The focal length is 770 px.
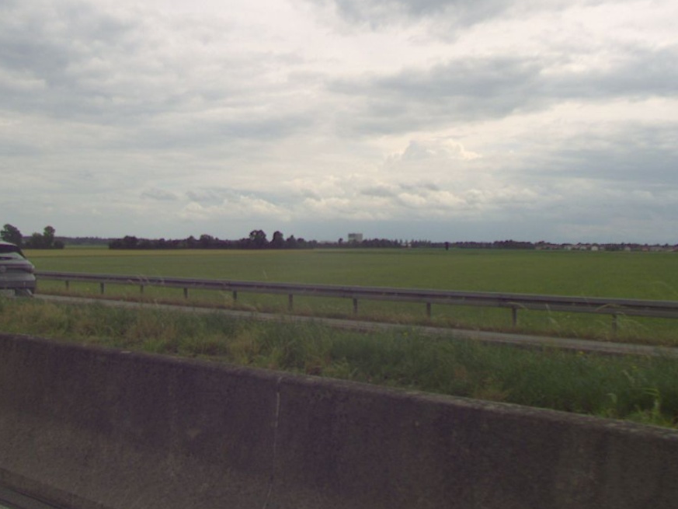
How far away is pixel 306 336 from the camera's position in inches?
549

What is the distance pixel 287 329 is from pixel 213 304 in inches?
393

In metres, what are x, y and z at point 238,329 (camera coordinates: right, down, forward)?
(-2.00, 1.44, 15.25)

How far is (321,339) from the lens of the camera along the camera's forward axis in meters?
13.7

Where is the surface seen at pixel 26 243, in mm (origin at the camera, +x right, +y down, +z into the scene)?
(-4661, -146, 11047)

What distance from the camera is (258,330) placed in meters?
15.1

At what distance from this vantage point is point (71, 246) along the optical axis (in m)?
10.6

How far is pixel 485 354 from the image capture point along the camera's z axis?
12133 mm

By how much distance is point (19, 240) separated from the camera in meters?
11.4

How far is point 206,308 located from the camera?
6.14 m

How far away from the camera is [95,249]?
1069cm

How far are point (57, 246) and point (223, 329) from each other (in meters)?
4.87

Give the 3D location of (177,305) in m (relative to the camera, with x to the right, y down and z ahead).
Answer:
(-1.22, 0.37, 5.76)

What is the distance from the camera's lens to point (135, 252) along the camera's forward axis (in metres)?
11.4
